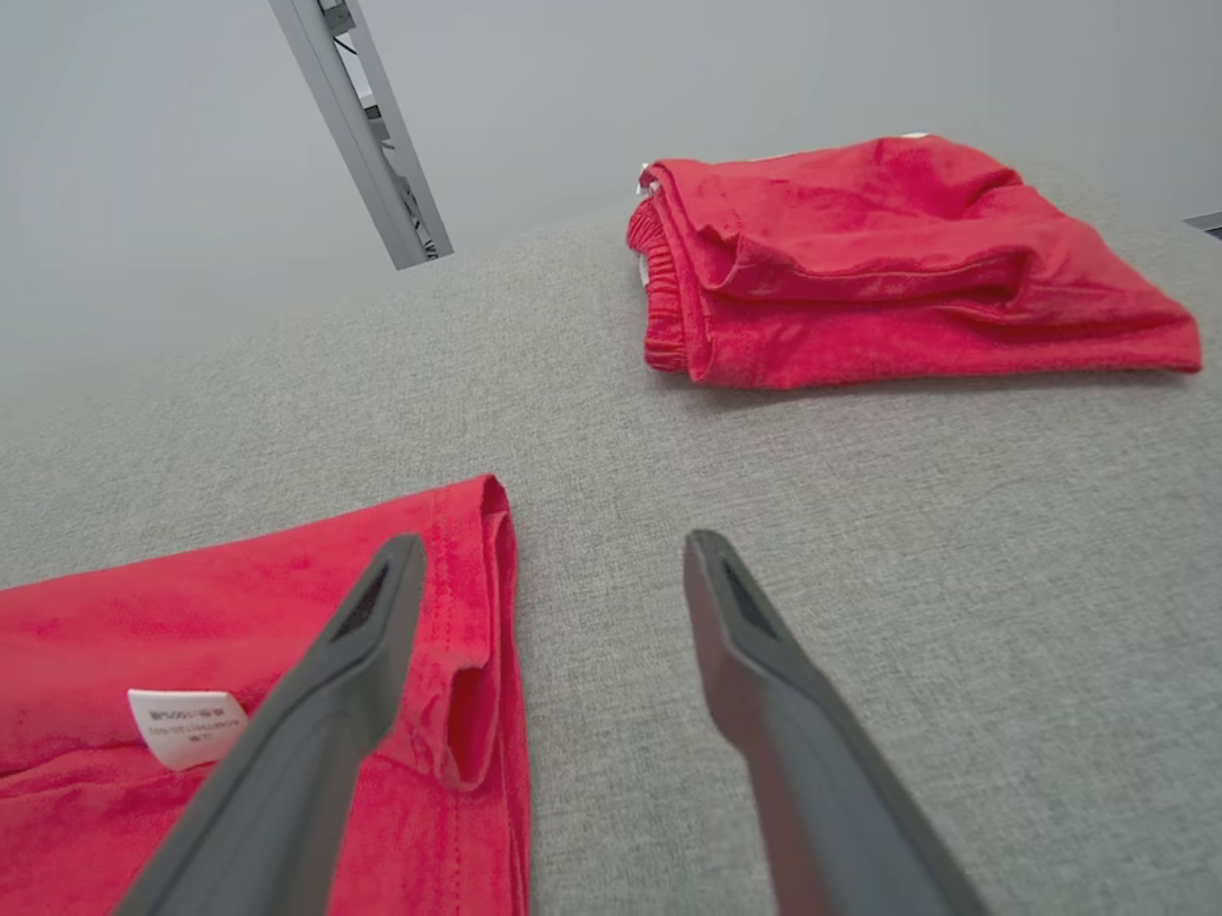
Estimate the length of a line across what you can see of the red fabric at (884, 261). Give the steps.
Real span: about 14.2 cm
Edges: (649, 271), (1110, 252)
Span in pixels = sqrt((1110 - 649)^2 + (271 - 252)^2) = 461 px
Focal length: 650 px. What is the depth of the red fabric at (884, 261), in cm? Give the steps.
Distance from the camera = focal length * real span / span in pixels = 650 * 14.2 / 461 = 20.0 cm
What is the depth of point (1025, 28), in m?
0.577
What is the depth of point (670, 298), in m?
0.221
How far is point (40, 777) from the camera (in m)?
0.169
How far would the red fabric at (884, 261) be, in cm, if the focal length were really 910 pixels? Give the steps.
Distance from the camera = focal length * real span / span in pixels = 910 * 14.2 / 461 = 28.0 cm
